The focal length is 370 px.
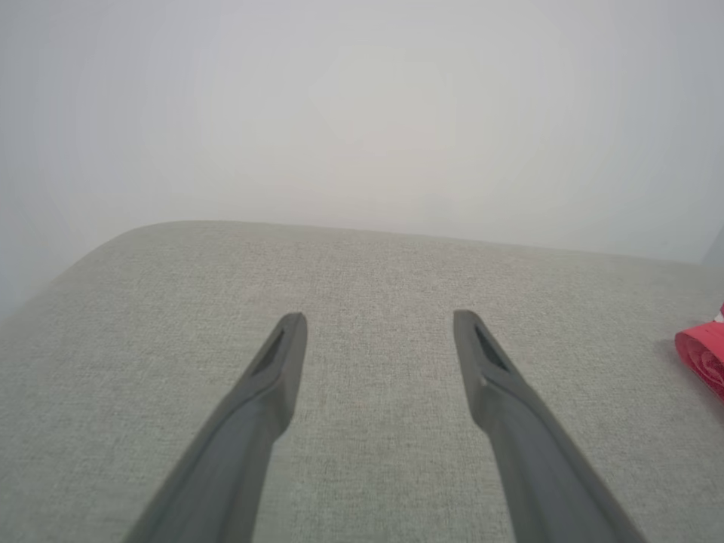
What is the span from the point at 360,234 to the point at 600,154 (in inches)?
17.86

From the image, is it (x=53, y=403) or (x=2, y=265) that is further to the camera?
(x=2, y=265)

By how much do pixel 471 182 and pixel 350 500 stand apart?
1.798 ft

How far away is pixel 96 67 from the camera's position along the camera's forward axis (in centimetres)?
55.6

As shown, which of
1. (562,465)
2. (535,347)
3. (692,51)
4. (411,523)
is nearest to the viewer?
(562,465)

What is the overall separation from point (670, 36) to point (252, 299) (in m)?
0.688

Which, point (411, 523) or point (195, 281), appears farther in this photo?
point (195, 281)

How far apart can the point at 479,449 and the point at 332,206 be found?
0.511 meters

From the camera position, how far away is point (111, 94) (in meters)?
0.577

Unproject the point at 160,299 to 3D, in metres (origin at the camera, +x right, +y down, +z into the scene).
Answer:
(-0.173, 0.023, 0.329)

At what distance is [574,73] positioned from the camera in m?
0.525

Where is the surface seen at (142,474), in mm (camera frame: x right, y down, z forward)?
(-114, 106, 199)

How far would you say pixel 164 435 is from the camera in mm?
218

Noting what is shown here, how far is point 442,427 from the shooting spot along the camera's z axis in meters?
0.222

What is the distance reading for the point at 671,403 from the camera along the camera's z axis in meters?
0.239

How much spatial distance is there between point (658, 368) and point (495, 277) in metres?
0.151

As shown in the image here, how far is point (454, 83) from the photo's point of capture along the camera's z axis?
542 millimetres

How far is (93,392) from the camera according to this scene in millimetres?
244

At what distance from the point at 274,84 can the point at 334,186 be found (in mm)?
180

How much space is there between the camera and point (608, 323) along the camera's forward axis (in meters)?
0.308

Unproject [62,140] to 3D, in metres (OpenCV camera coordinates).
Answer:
(-0.494, -0.217, 0.619)

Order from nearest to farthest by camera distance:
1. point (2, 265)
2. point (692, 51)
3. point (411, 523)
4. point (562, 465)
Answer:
1. point (562, 465)
2. point (411, 523)
3. point (692, 51)
4. point (2, 265)

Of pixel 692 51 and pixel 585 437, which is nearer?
pixel 585 437
